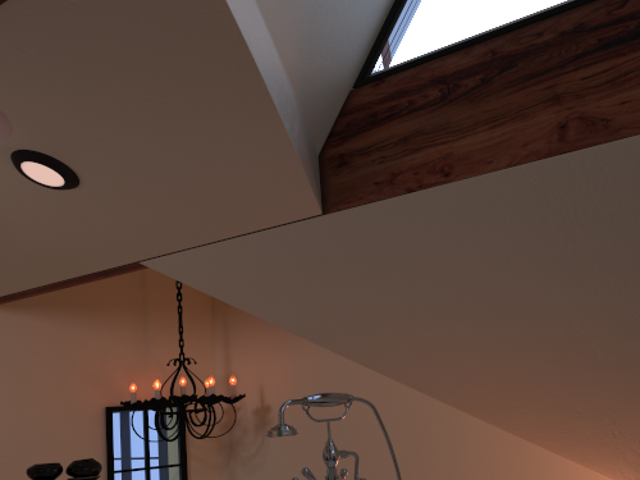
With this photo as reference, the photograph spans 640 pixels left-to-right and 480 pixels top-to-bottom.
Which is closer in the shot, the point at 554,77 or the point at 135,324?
the point at 554,77

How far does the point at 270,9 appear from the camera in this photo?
2985 mm

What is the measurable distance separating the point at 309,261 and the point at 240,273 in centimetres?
37

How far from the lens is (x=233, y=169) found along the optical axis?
3.41 meters

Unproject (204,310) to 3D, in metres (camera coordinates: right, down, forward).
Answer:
(-0.62, 0.38, 6.25)

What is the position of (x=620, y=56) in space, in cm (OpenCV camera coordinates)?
(71, -44, 265)

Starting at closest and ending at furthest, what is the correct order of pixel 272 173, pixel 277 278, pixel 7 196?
pixel 272 173 → pixel 277 278 → pixel 7 196

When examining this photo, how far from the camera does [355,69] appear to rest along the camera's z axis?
335cm

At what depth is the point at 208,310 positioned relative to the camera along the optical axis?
6.26 meters

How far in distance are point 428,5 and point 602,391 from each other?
1.21m

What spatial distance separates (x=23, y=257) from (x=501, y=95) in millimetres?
2427

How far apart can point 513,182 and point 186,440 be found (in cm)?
354

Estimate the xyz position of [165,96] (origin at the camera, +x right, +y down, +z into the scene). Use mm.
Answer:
(-425, -398, 3166)

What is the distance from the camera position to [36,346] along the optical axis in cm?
561

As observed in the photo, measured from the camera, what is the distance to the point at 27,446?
18.1 ft

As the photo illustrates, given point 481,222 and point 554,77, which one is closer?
point 554,77

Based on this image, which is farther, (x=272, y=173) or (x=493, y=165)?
(x=272, y=173)

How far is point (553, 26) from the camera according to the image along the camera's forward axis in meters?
2.81

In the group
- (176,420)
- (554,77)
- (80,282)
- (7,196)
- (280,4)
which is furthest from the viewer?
(176,420)

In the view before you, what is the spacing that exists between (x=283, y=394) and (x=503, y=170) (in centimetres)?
308

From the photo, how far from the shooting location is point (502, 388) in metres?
3.46

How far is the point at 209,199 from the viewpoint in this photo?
3633 mm

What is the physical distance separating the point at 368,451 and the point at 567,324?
232cm
